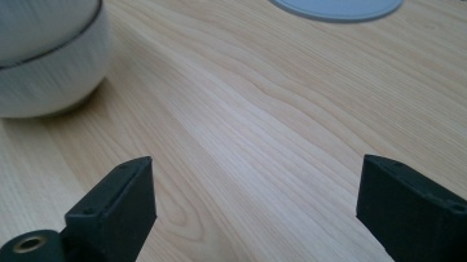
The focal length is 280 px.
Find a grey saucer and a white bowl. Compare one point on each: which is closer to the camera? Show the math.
Grey saucer: pixel (344, 10), depth ≈ 28.6 cm
White bowl: pixel (27, 89), depth ≈ 15.5 cm
Compare the depths: 15.5 < 28.6
Closer: white bowl
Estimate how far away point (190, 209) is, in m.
0.17
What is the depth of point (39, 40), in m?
0.14
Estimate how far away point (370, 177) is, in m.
0.09
